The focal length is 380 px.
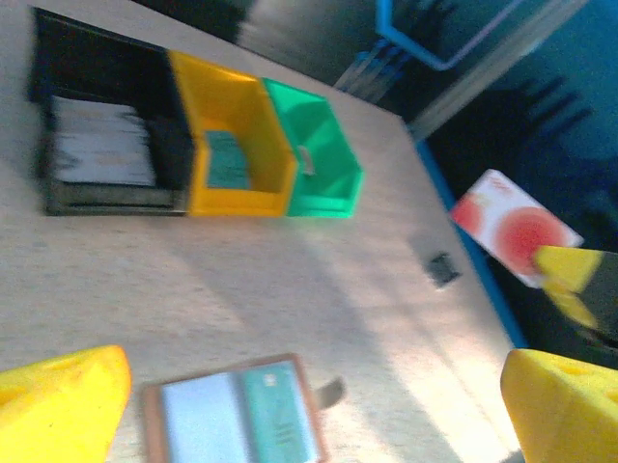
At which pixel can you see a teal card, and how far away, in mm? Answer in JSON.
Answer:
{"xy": [275, 410], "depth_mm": 339}

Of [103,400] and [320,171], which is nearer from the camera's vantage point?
[103,400]

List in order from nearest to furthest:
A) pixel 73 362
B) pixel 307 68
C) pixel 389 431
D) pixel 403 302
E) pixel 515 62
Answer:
1. pixel 73 362
2. pixel 389 431
3. pixel 403 302
4. pixel 307 68
5. pixel 515 62

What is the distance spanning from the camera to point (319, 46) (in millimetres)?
700

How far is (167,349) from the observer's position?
321 mm

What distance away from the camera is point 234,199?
398mm

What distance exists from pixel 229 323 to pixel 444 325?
365mm

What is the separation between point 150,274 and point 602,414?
34.4 centimetres

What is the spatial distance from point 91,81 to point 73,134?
2.77 inches

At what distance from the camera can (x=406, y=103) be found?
894mm

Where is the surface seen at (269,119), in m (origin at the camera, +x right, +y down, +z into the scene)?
(-0.048, -0.136, 0.456)

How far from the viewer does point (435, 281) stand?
0.630 m

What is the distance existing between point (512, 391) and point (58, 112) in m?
0.427

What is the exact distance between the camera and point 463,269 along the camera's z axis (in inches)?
28.10

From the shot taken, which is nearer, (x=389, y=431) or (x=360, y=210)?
(x=389, y=431)

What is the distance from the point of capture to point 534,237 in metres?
0.291

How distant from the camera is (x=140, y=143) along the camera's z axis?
399 mm

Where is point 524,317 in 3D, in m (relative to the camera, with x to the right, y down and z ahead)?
(0.427, 0.172, 0.737)
